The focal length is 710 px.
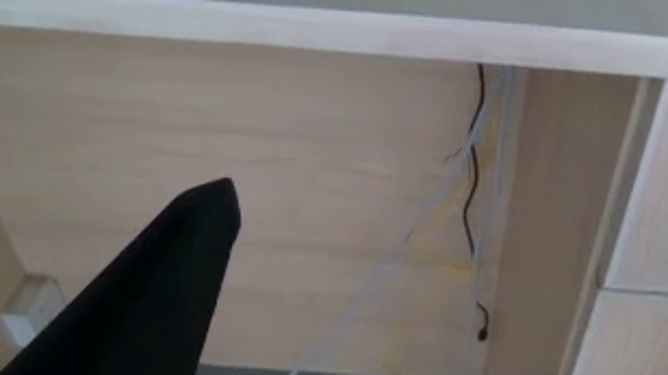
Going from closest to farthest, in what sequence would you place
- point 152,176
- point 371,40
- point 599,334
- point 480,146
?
point 371,40 → point 599,334 → point 480,146 → point 152,176

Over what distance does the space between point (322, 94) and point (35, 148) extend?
40.3 cm

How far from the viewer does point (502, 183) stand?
0.915m

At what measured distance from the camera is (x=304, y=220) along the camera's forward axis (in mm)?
1048

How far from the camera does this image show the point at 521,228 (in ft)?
2.384

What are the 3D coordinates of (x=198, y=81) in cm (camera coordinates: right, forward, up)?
(-15.7, 92.6, 12.8)

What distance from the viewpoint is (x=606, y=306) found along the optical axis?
1.205 ft

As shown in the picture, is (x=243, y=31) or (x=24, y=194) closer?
(x=243, y=31)

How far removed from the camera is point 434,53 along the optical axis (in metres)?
0.279

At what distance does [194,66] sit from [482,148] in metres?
0.362

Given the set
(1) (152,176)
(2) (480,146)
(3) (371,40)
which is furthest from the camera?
(1) (152,176)

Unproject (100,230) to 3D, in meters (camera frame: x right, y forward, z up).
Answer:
(-0.332, 1.129, -0.065)

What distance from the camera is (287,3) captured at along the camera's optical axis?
290 millimetres

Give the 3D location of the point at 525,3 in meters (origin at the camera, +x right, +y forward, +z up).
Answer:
(0.078, 0.284, 0.074)

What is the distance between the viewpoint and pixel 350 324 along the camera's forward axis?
3.893 feet

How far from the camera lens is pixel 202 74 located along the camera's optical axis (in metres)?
0.917

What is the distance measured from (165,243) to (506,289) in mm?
774

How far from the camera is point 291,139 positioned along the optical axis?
3.140 feet

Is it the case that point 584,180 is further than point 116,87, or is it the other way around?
point 116,87

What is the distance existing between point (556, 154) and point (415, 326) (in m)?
0.671

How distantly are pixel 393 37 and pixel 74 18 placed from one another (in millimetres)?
129

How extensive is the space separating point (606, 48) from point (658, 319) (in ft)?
0.587

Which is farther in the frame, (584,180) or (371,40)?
(584,180)
